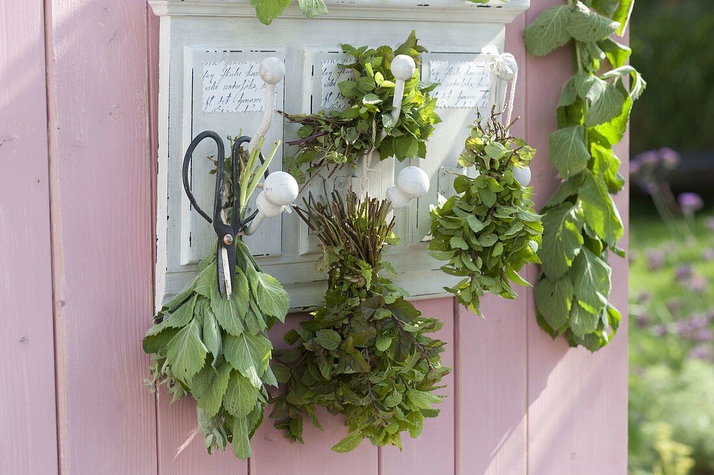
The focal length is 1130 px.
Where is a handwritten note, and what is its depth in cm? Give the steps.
Position in the image: (232, 87)
Edge pixels: (204, 82), (265, 92)
Apparent size = √((265 − 204)² + (92 − 82)²) = 62 px
Real size ≈ 7.0 cm
Distance = focal length × real size / apparent size = 1130 × 7.0 / 62 = 127.6 cm
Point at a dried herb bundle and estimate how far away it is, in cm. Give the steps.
Position in the image: (358, 338)
Edge pixels: (352, 194), (361, 440)
Apparent size = √((361 − 352)² + (440 − 194)²) = 246 px
Real size ≈ 28.4 cm
Distance = focal length × real size / apparent size = 1130 × 28.4 / 246 = 130.5 cm
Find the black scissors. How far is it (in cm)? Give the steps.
Position in the image: (217, 220)
Edge pixels: (215, 133), (228, 296)
Apparent size = √((228 − 215)² + (296 − 133)²) = 164 px
Real size ≈ 17.7 cm
Distance = focal length × real size / apparent size = 1130 × 17.7 / 164 = 122.0 cm
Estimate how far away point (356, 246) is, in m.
1.295
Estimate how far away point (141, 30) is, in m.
1.245
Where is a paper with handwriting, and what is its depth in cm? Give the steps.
Position in the image: (461, 84)
Edge pixels: (429, 73), (490, 93)
Apparent size = √((490 − 429)² + (93 − 73)²) = 64 px
Real size ≈ 8.1 cm
Distance = focal length × real size / apparent size = 1130 × 8.1 / 64 = 143.0 cm
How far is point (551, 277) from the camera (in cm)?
153.1
